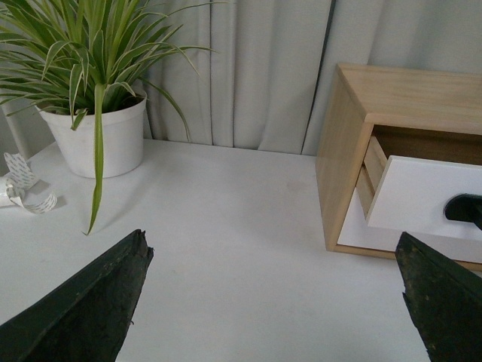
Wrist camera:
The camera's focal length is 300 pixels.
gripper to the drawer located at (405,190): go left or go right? right
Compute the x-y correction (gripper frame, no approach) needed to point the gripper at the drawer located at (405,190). right 146 mm, down 75 mm
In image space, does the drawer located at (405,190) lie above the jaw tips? yes
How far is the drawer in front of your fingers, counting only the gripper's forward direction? 163 mm
